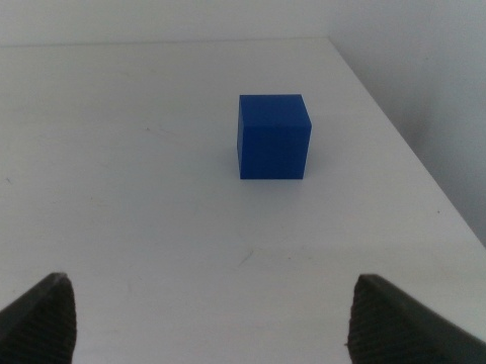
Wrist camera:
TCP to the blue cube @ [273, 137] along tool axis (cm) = 23.6
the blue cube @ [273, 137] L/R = right
